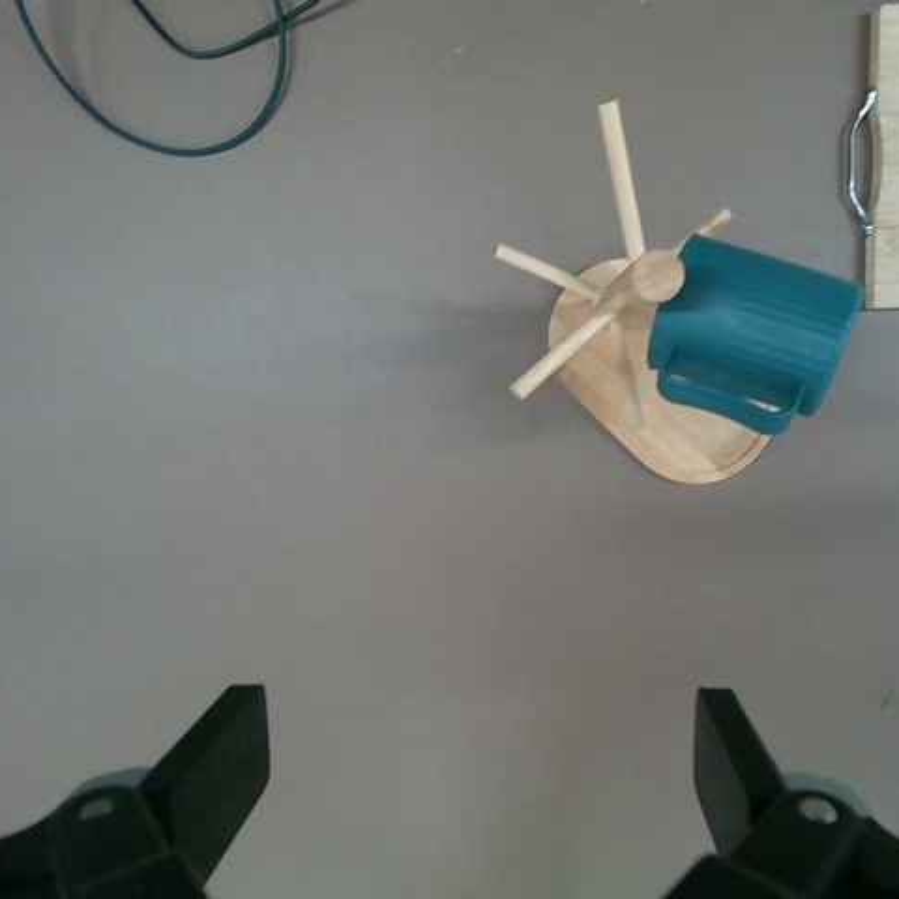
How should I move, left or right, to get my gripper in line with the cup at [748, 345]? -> Right, as far as I can tell.
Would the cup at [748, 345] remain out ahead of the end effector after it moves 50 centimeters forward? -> No.
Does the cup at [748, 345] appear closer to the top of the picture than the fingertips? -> Yes.
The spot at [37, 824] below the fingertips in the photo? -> Yes.
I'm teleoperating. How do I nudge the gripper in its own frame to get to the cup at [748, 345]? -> It's 12.5 centimeters to the right, 10.1 centimeters up and 22.3 centimeters forward.
